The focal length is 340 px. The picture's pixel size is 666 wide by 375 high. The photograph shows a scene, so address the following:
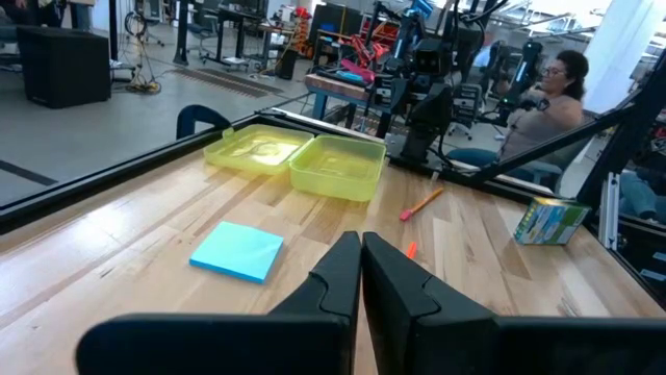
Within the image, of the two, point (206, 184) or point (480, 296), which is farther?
point (206, 184)

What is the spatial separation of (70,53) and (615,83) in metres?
4.812

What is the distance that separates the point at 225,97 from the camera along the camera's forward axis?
4.167m

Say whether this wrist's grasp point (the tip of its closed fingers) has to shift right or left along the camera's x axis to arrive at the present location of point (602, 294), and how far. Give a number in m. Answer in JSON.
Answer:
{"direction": "right", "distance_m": 0.351}

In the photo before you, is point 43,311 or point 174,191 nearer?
point 43,311

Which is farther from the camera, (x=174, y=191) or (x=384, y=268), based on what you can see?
(x=174, y=191)

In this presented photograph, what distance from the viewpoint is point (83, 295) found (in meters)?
0.266

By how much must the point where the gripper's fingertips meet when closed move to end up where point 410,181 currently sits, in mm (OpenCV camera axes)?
(139, -36, 560)

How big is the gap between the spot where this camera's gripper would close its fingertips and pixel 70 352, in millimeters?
238

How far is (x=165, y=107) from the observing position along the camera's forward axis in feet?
11.301

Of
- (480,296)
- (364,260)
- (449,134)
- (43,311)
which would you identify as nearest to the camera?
(364,260)

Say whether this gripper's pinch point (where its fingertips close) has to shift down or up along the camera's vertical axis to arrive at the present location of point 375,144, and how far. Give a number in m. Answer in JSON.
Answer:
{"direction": "up", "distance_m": 0.112}

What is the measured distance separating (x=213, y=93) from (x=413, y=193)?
4.201 m

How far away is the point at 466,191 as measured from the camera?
2.300 feet

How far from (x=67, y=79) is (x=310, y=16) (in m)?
3.309

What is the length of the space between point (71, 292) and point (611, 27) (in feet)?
13.817

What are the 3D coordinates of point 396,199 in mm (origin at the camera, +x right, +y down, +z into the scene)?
(106, 16, 579)

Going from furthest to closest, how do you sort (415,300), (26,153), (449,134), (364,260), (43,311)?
(26,153) > (449,134) > (43,311) > (364,260) > (415,300)

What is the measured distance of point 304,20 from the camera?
16.465ft

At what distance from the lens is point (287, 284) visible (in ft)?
1.085

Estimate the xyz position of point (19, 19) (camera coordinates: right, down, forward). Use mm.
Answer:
(-2790, -1507, 2958)

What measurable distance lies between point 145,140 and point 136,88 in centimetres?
149.3

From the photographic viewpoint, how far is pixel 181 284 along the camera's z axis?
30.0cm

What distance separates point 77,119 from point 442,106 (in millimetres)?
3119

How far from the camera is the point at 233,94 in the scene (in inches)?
172.73

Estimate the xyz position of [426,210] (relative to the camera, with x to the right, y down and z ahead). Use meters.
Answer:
(0.152, 0.035, 0.563)

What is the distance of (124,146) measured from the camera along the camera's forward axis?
246.6 cm
